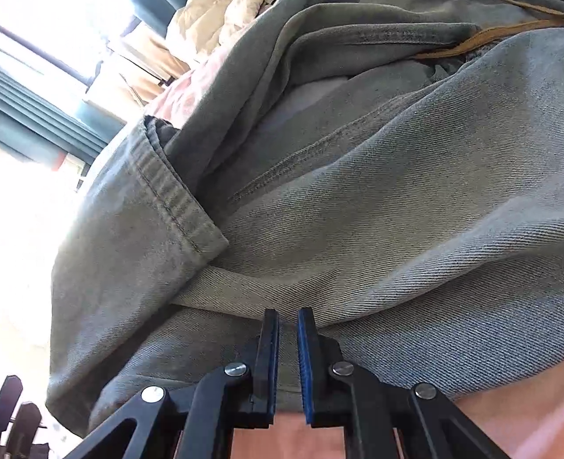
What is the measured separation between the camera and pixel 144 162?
161mm

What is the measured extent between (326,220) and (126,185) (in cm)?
13.3

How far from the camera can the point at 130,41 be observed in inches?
37.32

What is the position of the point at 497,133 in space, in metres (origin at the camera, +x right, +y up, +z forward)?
(0.109, 0.051, 0.098)

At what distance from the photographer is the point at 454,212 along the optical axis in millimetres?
108

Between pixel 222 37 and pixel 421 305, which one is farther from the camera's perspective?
pixel 222 37

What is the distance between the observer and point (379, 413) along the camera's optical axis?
5.4 centimetres

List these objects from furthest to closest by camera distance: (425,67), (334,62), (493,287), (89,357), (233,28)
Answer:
1. (233,28)
2. (334,62)
3. (425,67)
4. (89,357)
5. (493,287)

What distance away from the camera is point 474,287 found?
0.325 feet

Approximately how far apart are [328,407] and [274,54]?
22.1 cm

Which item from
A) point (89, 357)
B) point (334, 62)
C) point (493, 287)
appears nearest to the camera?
point (493, 287)

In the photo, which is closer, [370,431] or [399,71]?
[370,431]

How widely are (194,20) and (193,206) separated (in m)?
0.985

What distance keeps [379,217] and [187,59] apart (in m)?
1.005

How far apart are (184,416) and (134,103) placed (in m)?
1.643

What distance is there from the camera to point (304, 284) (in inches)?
5.43

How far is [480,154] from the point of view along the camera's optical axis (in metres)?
0.104

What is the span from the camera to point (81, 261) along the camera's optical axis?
6.06 inches

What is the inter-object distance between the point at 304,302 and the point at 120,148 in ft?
0.604

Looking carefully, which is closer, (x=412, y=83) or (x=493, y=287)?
(x=493, y=287)

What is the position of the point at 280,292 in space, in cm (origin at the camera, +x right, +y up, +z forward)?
(-0.1, -3.3, 13.9)

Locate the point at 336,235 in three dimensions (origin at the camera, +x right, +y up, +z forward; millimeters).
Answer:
(28, -3, 136)

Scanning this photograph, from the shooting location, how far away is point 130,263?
149 mm
